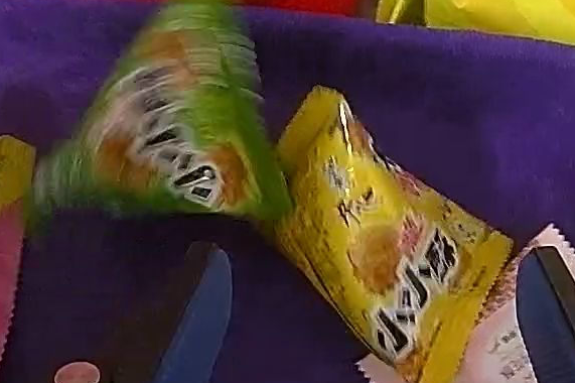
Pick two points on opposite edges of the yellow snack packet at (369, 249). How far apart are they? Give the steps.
Real size ~ 4.5 cm
Edge pixels: (327, 299), (424, 185)
Size in the image = sqrt((424 - 327)**2 + (299 - 185)**2) = 150 px
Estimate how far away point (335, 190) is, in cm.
16.9
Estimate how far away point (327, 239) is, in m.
0.17
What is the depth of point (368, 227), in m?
0.17
